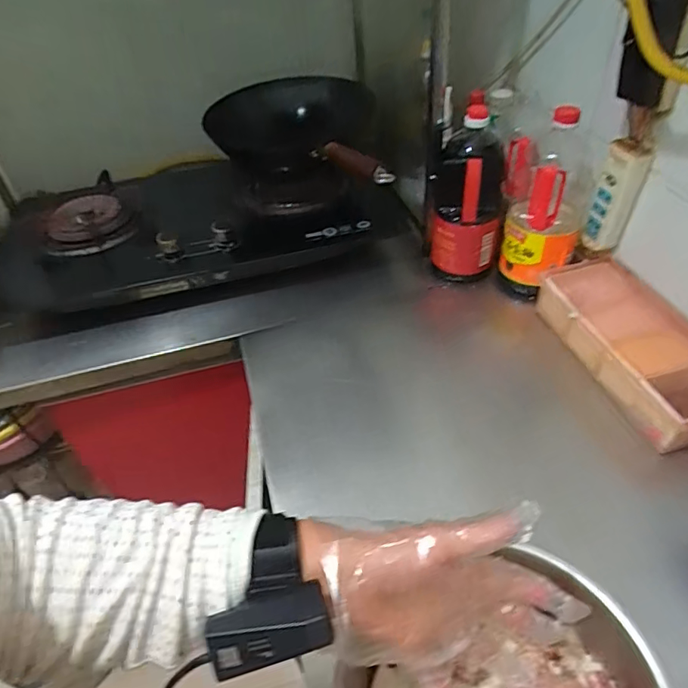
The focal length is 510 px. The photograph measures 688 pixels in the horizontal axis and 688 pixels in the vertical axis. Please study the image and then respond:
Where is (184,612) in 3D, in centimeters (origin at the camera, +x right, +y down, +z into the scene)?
(-9.5, 15.9, 30.1)

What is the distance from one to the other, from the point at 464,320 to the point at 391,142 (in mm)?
524

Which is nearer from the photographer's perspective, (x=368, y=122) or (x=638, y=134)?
(x=638, y=134)

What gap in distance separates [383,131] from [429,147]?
27.9cm

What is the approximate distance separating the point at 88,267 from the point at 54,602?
0.758 metres

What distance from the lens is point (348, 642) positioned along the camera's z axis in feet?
1.060

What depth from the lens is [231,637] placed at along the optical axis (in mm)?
277

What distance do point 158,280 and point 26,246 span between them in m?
0.302

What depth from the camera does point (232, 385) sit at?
95.8 centimetres

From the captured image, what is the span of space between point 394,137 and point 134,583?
1069 millimetres

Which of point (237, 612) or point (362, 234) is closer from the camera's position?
point (237, 612)

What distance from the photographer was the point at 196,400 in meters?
0.976

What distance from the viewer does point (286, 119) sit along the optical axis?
1.013 metres

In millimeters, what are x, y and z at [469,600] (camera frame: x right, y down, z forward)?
(88, 180, 356)

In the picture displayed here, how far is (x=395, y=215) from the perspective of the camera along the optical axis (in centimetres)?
102.9

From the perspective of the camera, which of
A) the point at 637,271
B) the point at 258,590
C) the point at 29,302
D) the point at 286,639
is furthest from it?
the point at 29,302

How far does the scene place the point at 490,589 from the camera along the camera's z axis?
0.357 metres

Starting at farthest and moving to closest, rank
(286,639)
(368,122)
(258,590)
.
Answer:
(368,122) > (258,590) > (286,639)

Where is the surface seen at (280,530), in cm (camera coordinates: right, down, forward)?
(-4.1, 12.1, 33.0)

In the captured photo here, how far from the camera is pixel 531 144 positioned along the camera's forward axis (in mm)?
799

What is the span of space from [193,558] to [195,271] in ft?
2.025

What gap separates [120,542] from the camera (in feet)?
1.000
